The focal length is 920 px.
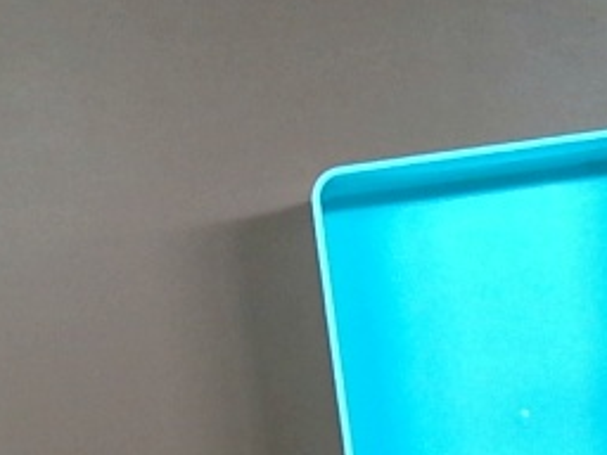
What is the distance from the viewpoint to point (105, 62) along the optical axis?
565 mm

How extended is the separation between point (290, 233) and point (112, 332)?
12.6 cm

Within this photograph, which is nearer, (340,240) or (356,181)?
(356,181)

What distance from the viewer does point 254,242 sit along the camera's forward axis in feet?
1.865

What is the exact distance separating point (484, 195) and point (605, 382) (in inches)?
5.56

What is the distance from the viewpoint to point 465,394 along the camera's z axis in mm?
575

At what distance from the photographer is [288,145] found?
57.2 cm

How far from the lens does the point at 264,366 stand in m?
0.566

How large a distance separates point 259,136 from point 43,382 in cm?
20.2

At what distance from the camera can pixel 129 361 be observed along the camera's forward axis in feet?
1.838

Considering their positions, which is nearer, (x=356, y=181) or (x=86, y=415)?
(x=356, y=181)

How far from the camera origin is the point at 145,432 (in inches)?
22.02

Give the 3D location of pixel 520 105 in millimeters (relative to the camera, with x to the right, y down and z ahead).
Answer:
(131, -72, 583)

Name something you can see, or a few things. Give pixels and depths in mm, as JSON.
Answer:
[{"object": "bin", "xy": [563, 434], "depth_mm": 579}]

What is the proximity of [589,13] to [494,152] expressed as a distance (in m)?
0.158

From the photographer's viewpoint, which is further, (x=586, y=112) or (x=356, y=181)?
(x=586, y=112)

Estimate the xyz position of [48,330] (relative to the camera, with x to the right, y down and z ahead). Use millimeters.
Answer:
(-158, 64, 557)

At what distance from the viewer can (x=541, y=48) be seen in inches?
23.03
